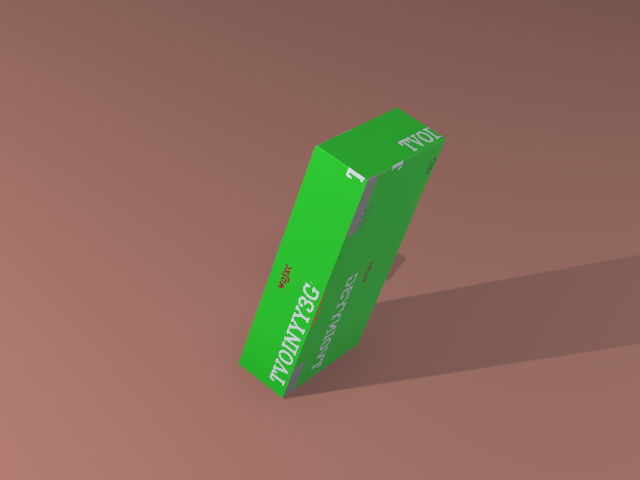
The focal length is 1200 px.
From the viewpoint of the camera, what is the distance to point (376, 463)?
76.7 centimetres

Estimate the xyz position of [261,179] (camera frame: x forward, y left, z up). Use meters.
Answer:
(0.984, 0.048, 0.050)

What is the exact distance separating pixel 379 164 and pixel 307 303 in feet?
0.338

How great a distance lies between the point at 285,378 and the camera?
2.558 feet

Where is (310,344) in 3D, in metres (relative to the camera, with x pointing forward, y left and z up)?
(0.771, 0.006, -0.067)

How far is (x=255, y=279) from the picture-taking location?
34.58 inches

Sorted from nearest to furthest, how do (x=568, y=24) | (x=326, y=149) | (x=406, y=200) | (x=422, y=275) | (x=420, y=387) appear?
(x=326, y=149) → (x=406, y=200) → (x=420, y=387) → (x=422, y=275) → (x=568, y=24)

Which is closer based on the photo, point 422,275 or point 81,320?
point 81,320

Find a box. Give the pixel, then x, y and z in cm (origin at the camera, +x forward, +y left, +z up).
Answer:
(339,247), at (71.4, -1.2, -0.4)

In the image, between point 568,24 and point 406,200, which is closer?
point 406,200

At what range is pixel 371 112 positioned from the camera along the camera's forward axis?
112.7 centimetres

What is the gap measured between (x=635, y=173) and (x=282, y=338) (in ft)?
1.813

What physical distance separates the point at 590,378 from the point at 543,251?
154mm

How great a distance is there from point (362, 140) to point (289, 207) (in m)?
0.252

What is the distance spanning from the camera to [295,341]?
0.763 meters

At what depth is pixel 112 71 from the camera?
1.047 meters

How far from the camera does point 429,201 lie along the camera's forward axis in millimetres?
1033

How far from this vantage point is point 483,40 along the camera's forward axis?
133.0cm
